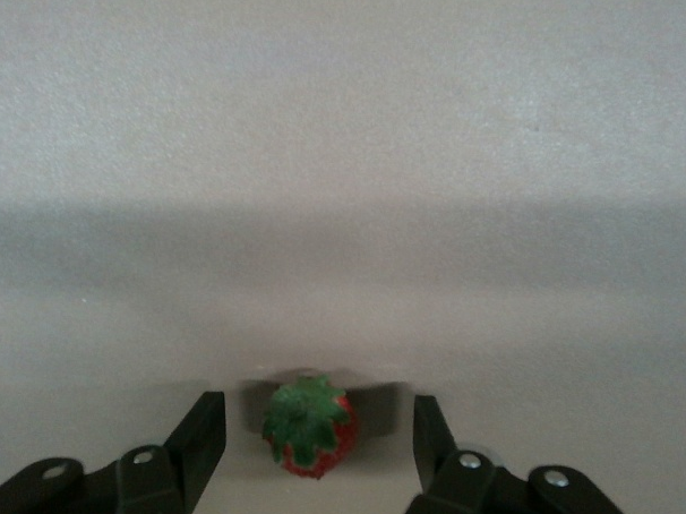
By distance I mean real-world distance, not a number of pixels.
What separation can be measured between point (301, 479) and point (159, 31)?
16.2 cm

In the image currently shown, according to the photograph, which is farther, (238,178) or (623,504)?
(623,504)

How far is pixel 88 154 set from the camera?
0.471 ft

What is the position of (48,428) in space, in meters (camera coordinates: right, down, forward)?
(-0.108, 0.063, 0.159)

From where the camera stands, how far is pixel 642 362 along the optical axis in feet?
0.52

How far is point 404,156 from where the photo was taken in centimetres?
14.5

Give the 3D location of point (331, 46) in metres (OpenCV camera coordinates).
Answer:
(-0.004, -0.066, 0.139)

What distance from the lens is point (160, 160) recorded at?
0.14 meters

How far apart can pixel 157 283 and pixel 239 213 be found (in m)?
0.04

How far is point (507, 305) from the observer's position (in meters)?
0.15

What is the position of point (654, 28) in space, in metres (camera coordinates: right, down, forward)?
(0.100, -0.073, 0.139)

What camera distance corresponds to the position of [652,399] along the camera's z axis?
0.16 m

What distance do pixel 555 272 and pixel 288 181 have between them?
0.10m

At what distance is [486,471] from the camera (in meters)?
0.11

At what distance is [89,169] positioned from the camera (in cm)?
14.4

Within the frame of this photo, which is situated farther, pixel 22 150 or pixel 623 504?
pixel 623 504

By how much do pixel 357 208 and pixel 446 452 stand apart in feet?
0.26

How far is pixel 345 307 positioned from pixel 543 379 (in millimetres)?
78

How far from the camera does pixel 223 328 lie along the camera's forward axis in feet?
0.51

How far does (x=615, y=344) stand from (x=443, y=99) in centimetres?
10.7
